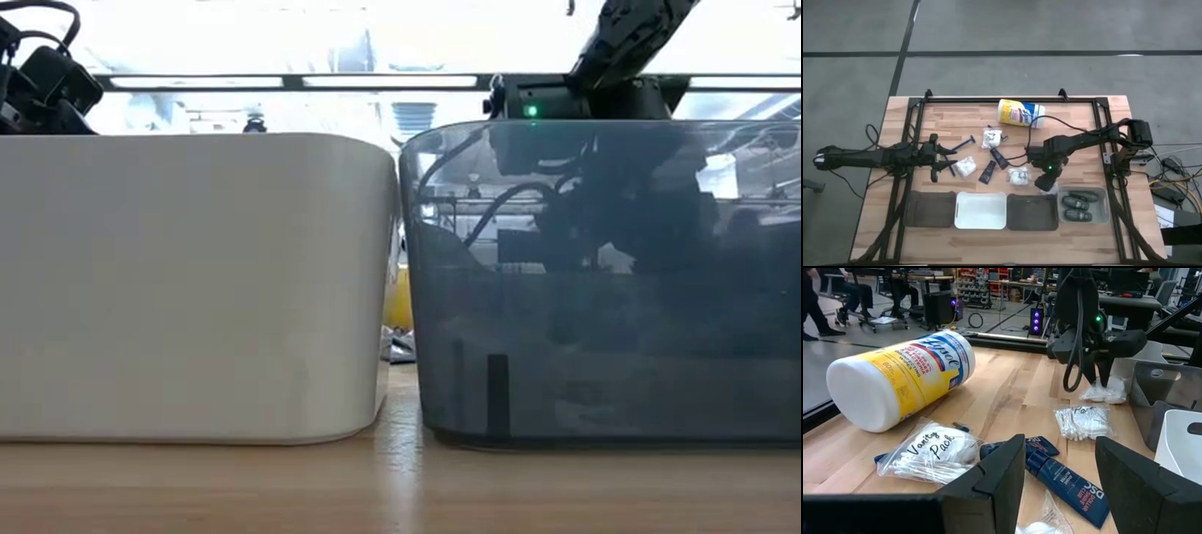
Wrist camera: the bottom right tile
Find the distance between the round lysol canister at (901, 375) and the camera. I'd estimate 31.7 centimeters.
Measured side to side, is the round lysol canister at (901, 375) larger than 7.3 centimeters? Yes
